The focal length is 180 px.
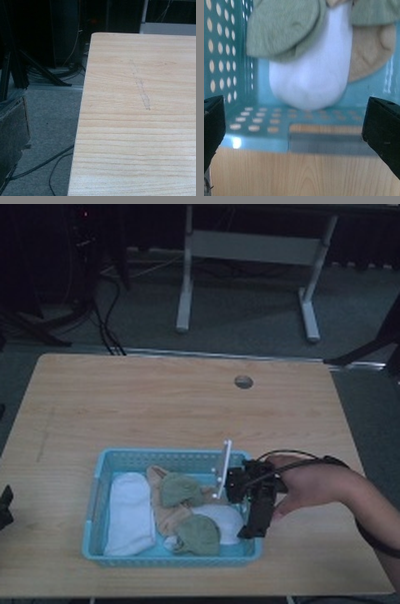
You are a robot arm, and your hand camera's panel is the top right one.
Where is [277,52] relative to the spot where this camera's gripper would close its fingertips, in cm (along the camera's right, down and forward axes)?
(-1.4, -4.9, 4.4)

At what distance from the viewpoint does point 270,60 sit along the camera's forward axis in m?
0.165

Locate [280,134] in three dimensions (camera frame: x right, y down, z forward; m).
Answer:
(-0.017, 0.027, 0.132)

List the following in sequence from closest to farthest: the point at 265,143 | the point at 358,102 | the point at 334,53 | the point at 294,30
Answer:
the point at 265,143, the point at 294,30, the point at 334,53, the point at 358,102

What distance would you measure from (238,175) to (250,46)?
0.162 metres

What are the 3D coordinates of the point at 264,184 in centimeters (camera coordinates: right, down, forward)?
(-4.9, 11.0, 22.1)

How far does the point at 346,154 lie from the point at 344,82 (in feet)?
0.263

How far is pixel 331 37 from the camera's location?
0.174 meters

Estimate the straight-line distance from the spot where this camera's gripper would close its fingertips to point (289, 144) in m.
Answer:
0.027

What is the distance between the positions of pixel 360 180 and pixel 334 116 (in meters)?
0.105

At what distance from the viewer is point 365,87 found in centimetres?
20.2

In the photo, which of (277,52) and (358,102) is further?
(358,102)

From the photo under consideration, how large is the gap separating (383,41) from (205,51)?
163mm

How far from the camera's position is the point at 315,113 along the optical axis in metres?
0.179

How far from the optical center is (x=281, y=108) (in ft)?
0.614

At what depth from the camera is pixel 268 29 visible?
15.7 cm

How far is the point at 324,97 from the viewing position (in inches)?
7.29

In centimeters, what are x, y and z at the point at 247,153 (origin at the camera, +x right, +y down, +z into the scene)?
(-6.7, 6.8, 21.2)

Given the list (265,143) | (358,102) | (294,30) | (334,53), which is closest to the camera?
(265,143)

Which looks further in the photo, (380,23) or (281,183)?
(281,183)

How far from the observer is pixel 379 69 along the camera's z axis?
199mm

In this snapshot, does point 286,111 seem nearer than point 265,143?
No

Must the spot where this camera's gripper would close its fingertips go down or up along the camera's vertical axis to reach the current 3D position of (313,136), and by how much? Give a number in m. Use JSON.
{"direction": "down", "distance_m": 0.020}

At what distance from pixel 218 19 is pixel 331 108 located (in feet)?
0.453

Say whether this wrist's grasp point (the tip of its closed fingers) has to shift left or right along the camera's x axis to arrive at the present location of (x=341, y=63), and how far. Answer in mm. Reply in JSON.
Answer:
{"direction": "right", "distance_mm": 46}

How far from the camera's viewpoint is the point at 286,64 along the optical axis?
172 mm

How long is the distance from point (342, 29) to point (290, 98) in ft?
0.272
